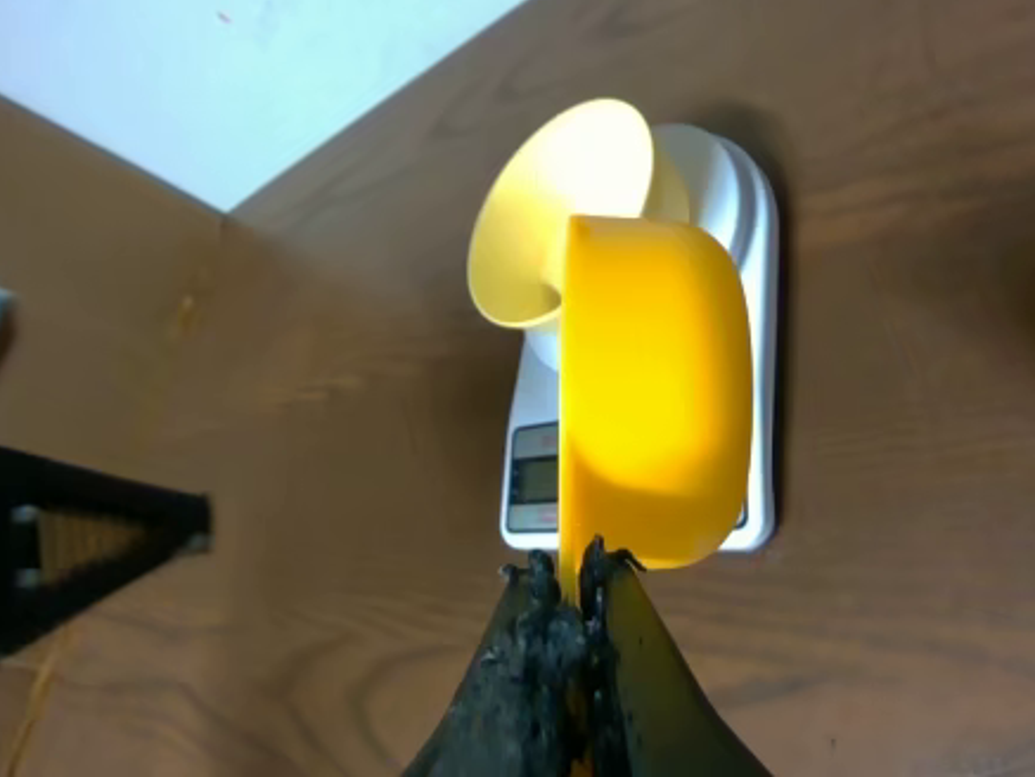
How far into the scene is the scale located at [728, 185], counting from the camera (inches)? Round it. 14 in
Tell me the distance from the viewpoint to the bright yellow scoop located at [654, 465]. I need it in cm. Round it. 11 cm
